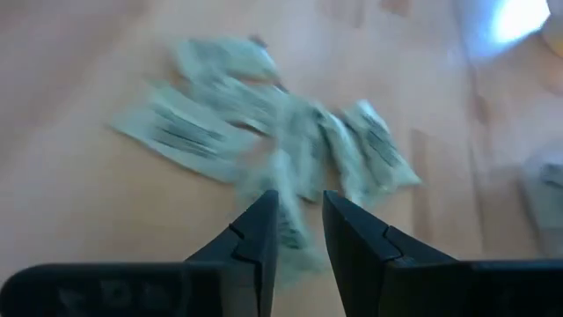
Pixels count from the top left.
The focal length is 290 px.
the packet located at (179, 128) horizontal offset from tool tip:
Left: 5.7 centimeters.
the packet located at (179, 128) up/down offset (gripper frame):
Up: 2.2 centimeters.
